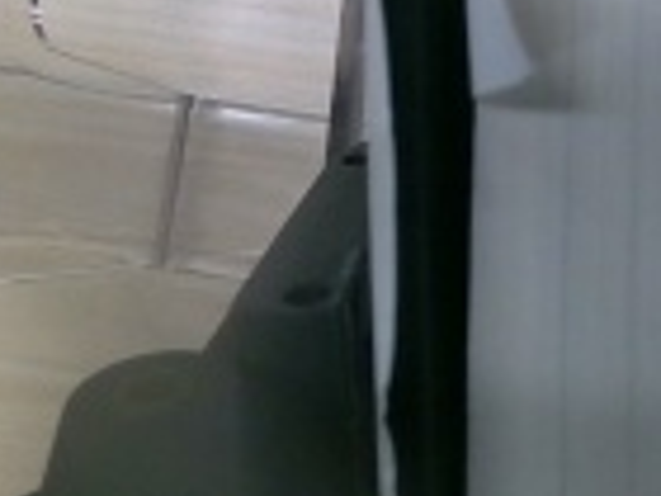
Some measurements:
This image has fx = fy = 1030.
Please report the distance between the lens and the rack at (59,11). around 30.0 centimeters
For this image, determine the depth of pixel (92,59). around 29.8 centimeters
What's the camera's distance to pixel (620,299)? around 6.4 centimeters
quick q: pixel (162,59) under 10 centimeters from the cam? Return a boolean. false
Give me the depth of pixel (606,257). around 6.4 centimeters
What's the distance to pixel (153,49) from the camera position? around 29.3 centimeters
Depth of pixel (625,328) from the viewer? around 6.4 centimeters
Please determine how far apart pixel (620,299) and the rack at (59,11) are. around 26.2 centimeters
